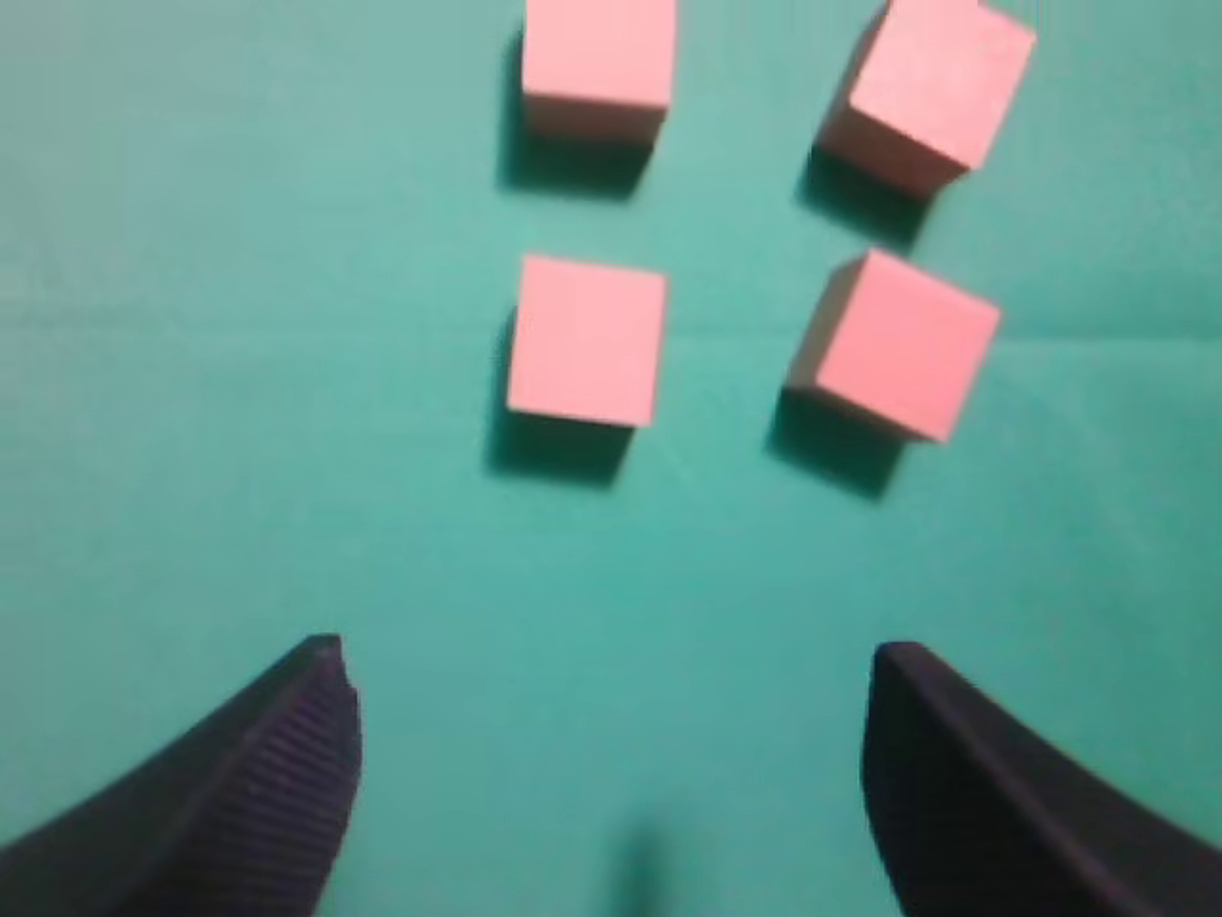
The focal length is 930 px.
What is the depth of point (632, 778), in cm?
22.4
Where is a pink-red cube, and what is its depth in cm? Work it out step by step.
Location: (923, 104)
Edges: (858, 56), (1001, 125)
Span in the image = √((1001 − 858)² + (125 − 56)²) = 159 px
Real span ≈ 3.3 cm
Distance from the camera = focal length × real span ÷ span in the image = 930 × 3.3 ÷ 159 = 19.3 cm
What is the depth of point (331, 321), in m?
0.217
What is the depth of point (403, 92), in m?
0.216
